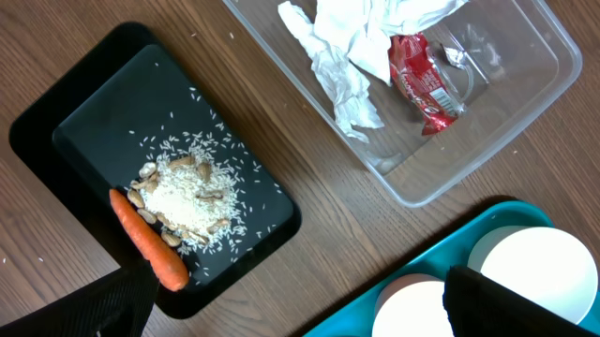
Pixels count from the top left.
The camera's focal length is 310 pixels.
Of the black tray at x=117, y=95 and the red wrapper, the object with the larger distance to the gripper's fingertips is the black tray.
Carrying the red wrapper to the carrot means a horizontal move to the left in the frame.
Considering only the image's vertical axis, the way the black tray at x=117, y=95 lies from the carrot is up.
